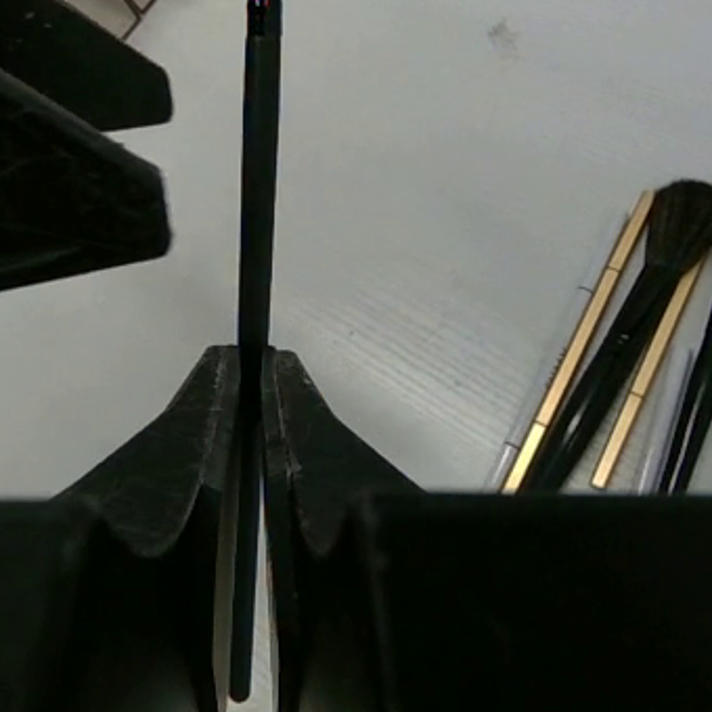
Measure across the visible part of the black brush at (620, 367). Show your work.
True size ≈ 12.7 cm
Edges: (573, 470), (706, 183)
Size in pixels = √((706 − 573)² + (470 − 183)²) = 316 px
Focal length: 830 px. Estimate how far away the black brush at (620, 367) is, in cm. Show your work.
Distance = focal length × true size ÷ size in pixels = 830 × 12.7 ÷ 316 = 33.4 cm
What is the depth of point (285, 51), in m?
0.46
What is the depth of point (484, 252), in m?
0.37
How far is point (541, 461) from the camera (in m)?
0.32
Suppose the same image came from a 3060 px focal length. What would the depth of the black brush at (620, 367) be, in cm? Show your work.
Distance = focal length × true size ÷ size in pixels = 3060 × 12.7 ÷ 316 = 123.0 cm
